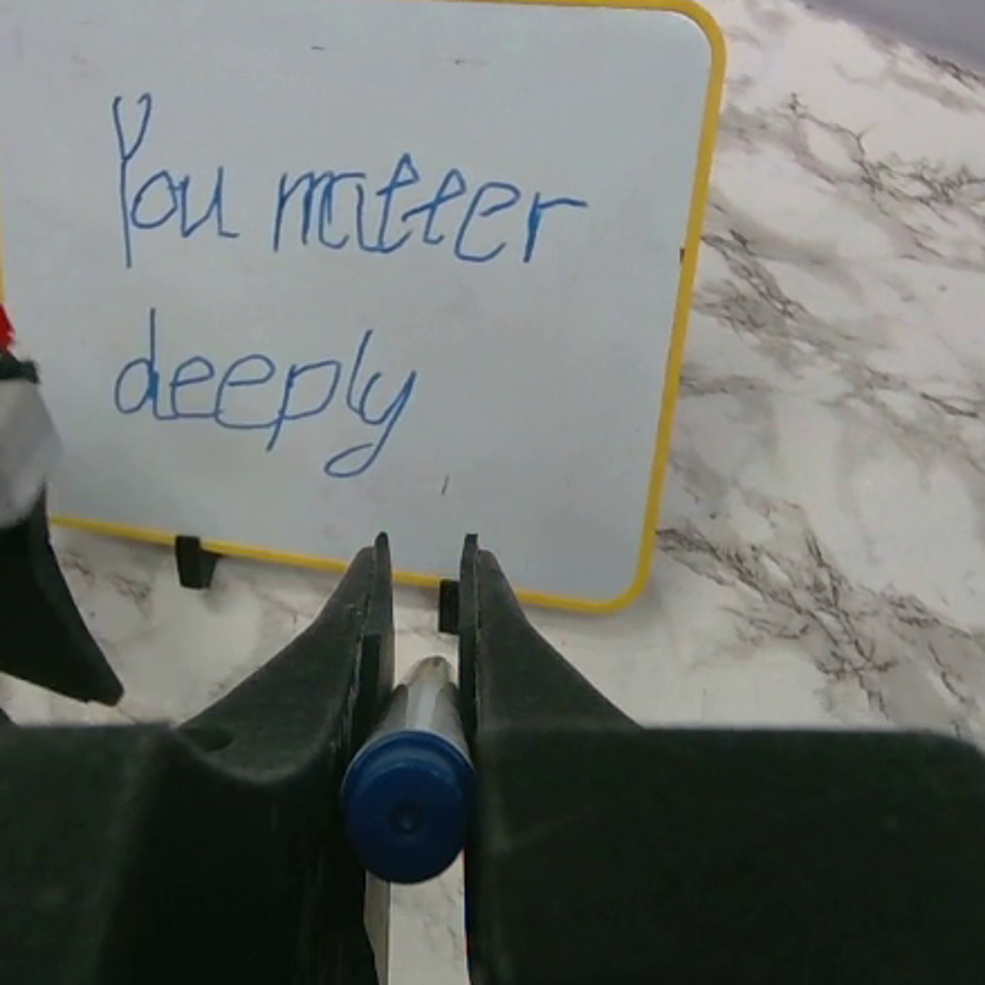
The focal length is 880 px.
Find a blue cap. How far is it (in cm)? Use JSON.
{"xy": [407, 793], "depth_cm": 6.9}
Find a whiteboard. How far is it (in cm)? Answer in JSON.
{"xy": [342, 277], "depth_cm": 41.5}
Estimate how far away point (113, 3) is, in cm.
39.8
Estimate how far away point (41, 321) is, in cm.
45.2
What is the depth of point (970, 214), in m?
0.534
